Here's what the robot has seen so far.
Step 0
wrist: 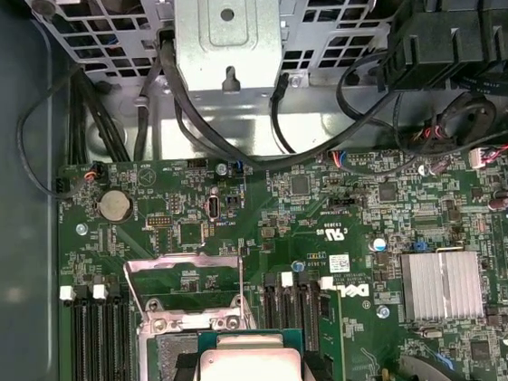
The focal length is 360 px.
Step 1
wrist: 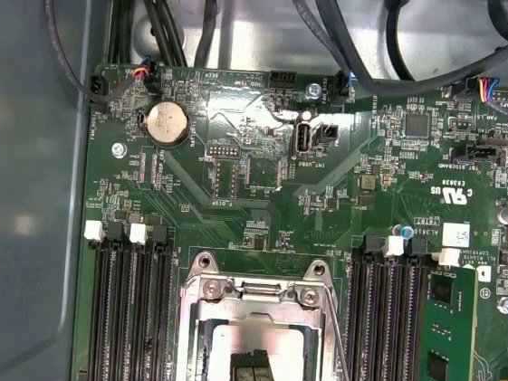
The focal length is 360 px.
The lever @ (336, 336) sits 17 cm from the camera.
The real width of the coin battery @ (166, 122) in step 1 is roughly 2 cm.
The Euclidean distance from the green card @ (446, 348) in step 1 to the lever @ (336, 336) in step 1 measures 5 cm.
